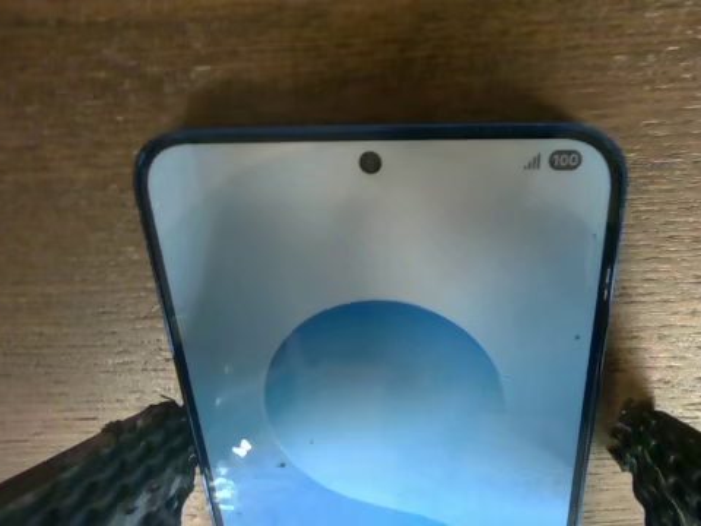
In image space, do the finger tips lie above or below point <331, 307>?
Below

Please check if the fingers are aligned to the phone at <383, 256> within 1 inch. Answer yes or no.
No

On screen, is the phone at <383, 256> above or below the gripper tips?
Above

